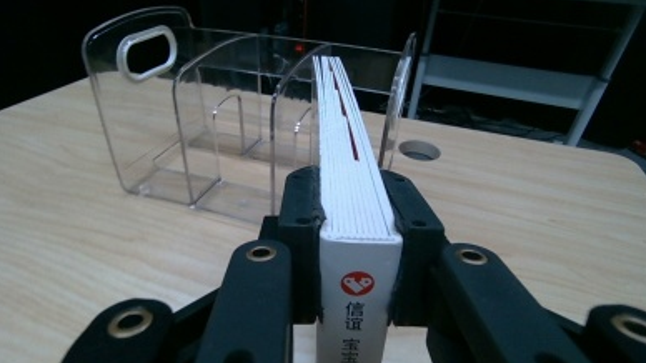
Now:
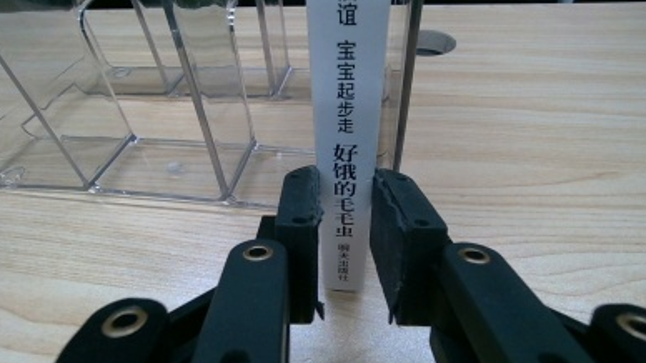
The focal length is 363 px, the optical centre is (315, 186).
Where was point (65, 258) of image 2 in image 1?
[176, 242]
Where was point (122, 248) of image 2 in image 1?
[208, 242]
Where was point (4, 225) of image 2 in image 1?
[140, 217]
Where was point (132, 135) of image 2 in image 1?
[219, 178]
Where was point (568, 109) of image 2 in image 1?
[497, 211]
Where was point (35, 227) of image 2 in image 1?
[158, 221]
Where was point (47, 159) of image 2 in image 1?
[165, 183]
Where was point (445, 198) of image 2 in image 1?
hidden
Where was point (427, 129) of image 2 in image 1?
hidden
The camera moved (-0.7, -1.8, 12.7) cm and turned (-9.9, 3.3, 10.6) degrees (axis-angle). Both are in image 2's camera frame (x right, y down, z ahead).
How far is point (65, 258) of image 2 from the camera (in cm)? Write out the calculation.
Same point in image 1: (176, 242)
Lens distortion: small
Corrected for the turn = (176, 242) rotated by (9.9, -3.3, -10.6) degrees = (161, 206)
Disparity in x = 161 - 65 = 96 px
Pixels from centre = 161 - 315 = -154 px
Depth = (focal length * move right - pixels from centre * move ahead) / disparity = (363 * (-0.7) - (-154) * 12.7) / 96 = (-254.1 - (-1955.8)) / 96 = 1701.7 / 96 = 17.7 cm
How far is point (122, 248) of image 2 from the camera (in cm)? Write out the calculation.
Same point in image 1: (208, 242)
Lens distortion: small
Corrected for the turn = (208, 242) rotated by (9.9, -3.3, -10.6) degrees = (193, 200)
Disparity in x = 193 - 122 = 71 px
Pixels from centre = 193 - 315 = -122 px
Depth = (focal length * move right - pixels from centre * move ahead) / disparity = (363 * (-0.7) - (-122) * 12.7) / 71 = (-254.1 - (-1549.4)) / 71 = 1295.3 / 71 = 18.2 cm
